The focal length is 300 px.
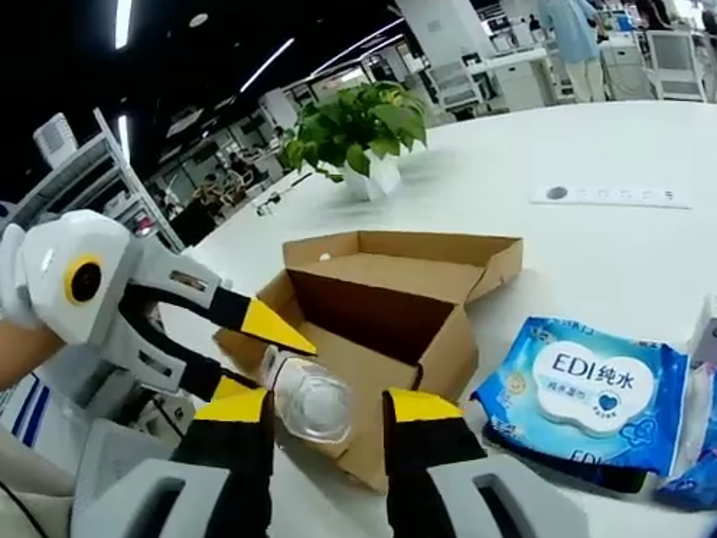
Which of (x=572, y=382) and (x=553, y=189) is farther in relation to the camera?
(x=553, y=189)

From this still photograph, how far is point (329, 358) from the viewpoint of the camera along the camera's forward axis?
0.38 meters

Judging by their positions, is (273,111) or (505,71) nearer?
(505,71)

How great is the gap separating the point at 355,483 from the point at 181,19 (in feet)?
12.77

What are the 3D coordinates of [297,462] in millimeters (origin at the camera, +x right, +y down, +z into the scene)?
(-59, 206, 271)

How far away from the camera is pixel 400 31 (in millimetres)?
4654

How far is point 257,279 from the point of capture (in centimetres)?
70.8

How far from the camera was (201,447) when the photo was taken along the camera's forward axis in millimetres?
62

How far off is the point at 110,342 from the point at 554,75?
10.892ft

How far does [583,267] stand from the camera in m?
0.29

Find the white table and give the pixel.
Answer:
[615, 228]

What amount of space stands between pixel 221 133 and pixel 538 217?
6664 mm

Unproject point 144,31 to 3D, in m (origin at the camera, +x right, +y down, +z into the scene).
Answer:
(-2.095, -2.439, 1.776)

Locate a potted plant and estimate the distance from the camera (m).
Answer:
(352, 134), 0.637 m

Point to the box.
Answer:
[401, 296]

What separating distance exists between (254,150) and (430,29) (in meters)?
4.29

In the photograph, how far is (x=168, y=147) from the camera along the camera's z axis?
5118 mm

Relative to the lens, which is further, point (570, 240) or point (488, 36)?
point (488, 36)

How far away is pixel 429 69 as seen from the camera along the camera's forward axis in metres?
2.73

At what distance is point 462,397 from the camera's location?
0.26 meters
